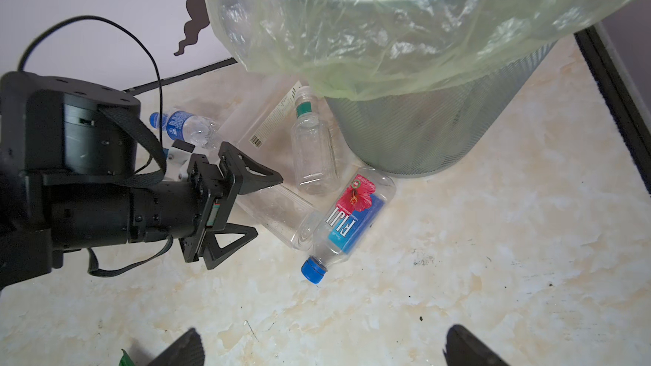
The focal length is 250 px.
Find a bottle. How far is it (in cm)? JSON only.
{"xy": [369, 190], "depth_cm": 32.2}
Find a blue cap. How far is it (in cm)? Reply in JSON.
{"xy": [312, 269], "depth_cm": 32.9}
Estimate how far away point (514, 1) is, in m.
0.099
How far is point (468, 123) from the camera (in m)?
0.233
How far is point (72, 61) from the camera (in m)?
0.544
